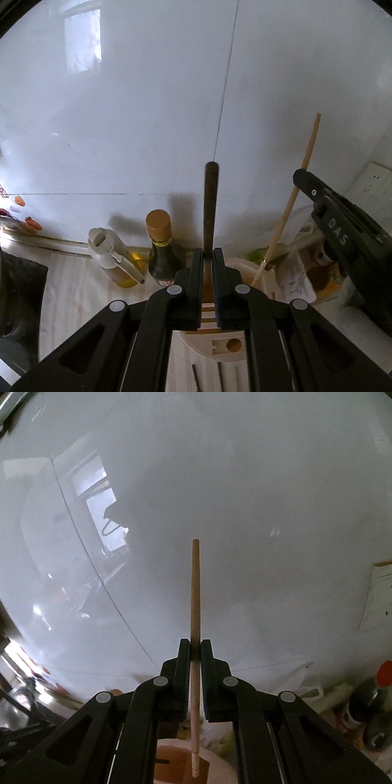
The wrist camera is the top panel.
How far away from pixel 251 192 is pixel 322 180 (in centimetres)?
11.8

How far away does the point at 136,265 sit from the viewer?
0.38 metres

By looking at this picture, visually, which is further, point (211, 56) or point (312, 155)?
point (312, 155)

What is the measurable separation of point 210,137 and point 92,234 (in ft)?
0.76

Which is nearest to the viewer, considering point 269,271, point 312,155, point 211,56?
point 211,56

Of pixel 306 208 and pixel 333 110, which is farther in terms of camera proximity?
pixel 306 208

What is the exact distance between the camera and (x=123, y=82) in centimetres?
14.2

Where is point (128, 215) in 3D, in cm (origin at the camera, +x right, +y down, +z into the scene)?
(-11.8, 3.3, 30.4)

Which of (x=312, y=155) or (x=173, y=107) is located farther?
(x=312, y=155)

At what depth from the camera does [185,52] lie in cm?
12.3

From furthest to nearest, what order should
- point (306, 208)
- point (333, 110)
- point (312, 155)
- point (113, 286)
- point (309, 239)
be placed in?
point (113, 286), point (309, 239), point (306, 208), point (312, 155), point (333, 110)

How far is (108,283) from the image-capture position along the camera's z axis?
37.5cm

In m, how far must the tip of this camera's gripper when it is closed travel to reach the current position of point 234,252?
0.22

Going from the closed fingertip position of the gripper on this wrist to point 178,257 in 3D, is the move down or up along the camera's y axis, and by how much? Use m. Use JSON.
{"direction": "down", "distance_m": 0.067}

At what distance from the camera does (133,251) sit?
0.40m

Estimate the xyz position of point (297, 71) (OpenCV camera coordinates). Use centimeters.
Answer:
(9.5, -12.2, 12.7)

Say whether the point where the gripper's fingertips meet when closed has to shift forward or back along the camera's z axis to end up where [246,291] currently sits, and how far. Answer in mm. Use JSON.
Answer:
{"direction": "back", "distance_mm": 55}

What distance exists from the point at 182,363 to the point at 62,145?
17.50 inches

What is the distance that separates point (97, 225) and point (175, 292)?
1.053 feet

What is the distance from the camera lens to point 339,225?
7.1cm

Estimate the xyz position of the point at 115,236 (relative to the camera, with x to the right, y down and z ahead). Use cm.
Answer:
(-13.8, 6.7, 28.8)

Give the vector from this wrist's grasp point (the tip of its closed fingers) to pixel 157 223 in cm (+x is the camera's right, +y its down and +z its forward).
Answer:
(-5.5, -0.7, 9.9)

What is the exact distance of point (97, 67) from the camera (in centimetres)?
12.4

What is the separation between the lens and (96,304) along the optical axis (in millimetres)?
335

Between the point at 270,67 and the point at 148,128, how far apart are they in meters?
0.14

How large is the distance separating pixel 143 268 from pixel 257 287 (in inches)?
11.25

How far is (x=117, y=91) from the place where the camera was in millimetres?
148
